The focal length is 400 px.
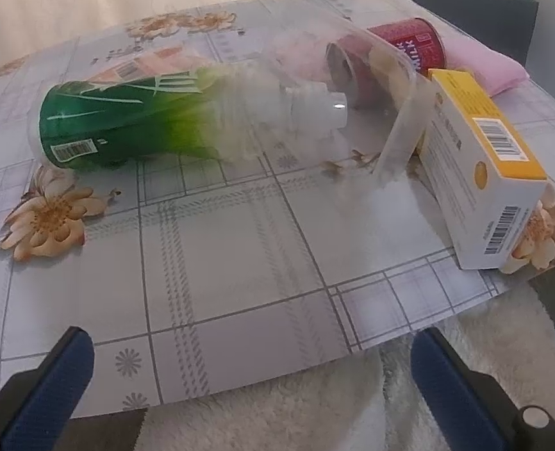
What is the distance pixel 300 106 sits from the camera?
9.93 inches

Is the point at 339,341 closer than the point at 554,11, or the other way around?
the point at 339,341

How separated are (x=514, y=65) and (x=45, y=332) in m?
0.469

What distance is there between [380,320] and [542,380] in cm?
10.6

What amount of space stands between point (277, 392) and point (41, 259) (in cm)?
17.1

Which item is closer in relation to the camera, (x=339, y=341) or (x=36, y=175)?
(x=339, y=341)

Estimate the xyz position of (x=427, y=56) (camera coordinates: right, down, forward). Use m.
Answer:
(0.124, -0.136, 0.284)

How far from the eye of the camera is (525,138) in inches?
11.56

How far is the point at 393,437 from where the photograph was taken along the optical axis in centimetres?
16.5

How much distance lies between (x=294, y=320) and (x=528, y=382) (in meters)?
0.136

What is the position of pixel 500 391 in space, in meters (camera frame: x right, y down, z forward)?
(0.053, 0.039, 0.077)

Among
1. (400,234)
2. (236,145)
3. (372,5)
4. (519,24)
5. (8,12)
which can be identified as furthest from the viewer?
(519,24)

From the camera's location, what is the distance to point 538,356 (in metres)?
0.182

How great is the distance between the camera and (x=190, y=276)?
0.214m

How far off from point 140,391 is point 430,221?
0.193 meters

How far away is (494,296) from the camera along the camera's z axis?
0.656ft

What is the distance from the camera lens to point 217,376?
17.7 cm

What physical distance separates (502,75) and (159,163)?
0.335 m

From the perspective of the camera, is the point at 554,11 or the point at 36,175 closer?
the point at 36,175

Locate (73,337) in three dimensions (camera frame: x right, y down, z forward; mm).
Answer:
(-55, 31, 94)

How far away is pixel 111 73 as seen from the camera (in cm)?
37.7

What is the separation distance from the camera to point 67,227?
0.244 metres

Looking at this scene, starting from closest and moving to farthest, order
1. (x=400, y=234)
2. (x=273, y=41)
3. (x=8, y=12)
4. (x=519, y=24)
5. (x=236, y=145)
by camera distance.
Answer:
(x=400, y=234)
(x=236, y=145)
(x=273, y=41)
(x=8, y=12)
(x=519, y=24)
